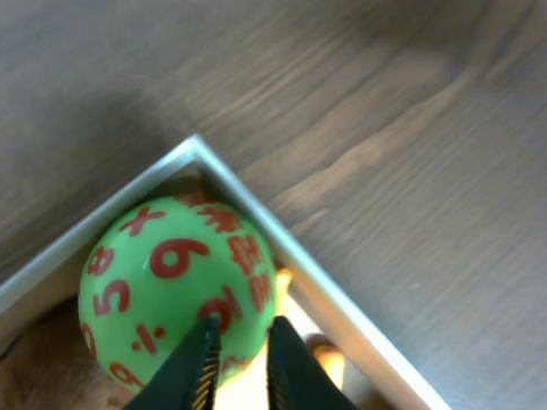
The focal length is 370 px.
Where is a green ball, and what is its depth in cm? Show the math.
Location: (179, 267)
Opposite edges: (78, 302), (273, 279)
Span in the image = sqrt((273 - 78)^2 + (302 - 279)^2) = 196 px
Physical span ≈ 5.6 cm
Distance = focal length * physical span / span in the image = 370 * 5.6 / 196 = 10.6 cm
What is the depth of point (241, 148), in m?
0.225
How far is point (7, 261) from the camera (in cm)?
20.6
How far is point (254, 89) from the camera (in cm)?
23.2
